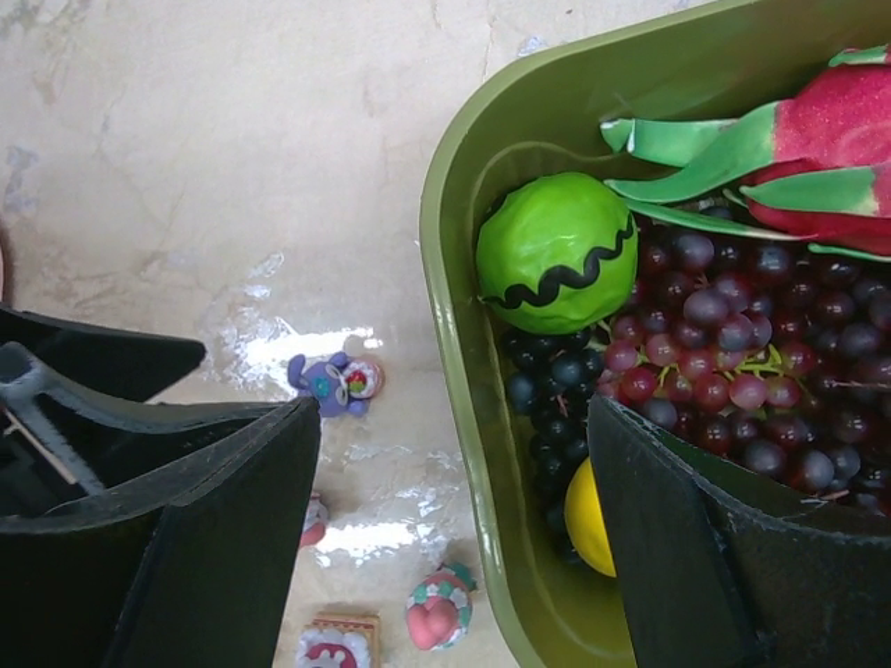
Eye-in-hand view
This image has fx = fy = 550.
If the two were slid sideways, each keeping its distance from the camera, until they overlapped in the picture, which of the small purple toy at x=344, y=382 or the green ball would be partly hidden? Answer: the small purple toy
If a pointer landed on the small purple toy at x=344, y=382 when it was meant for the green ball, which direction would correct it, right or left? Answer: right
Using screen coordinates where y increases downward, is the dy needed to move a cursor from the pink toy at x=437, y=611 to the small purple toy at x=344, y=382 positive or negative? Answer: negative
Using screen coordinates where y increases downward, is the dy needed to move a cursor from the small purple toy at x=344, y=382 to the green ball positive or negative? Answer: negative
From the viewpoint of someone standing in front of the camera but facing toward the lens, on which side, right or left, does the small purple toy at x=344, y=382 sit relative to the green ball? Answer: right
